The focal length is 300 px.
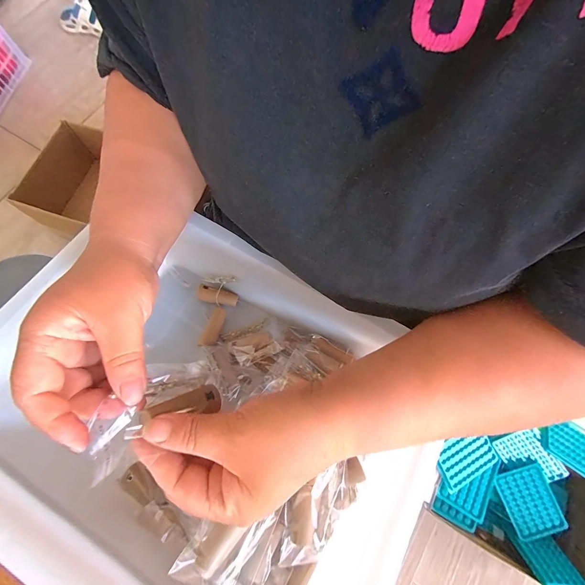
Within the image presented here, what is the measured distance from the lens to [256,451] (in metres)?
0.17

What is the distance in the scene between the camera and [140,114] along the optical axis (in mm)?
255

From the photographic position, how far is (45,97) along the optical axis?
1.09 meters

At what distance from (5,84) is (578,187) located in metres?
1.64

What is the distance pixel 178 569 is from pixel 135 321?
178mm

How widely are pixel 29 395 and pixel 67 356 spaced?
0.03m

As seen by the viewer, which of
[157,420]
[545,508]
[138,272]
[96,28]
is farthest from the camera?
[96,28]

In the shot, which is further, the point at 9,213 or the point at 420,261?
the point at 9,213

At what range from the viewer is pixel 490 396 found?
0.615ft

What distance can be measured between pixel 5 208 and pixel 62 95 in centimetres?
48.9

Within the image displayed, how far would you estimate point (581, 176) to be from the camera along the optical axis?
0.12 m

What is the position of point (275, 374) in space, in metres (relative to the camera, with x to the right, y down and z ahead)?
(-0.018, 0.084, 0.306)

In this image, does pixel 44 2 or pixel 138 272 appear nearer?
pixel 138 272

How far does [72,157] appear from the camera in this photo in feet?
2.91

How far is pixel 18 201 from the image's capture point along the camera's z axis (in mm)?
775

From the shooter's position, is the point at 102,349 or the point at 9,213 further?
the point at 9,213

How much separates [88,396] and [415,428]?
0.20 metres

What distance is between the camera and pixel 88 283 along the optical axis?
19.0cm

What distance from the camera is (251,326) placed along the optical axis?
0.37 meters

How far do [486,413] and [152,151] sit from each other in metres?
0.31

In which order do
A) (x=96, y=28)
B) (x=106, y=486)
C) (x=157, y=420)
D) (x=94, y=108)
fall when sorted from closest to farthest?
(x=157, y=420), (x=106, y=486), (x=94, y=108), (x=96, y=28)

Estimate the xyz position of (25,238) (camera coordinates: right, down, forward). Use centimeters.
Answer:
(-79.6, -16.1, 89.3)

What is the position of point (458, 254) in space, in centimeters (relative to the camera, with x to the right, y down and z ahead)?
(9.4, -2.2, 17.0)
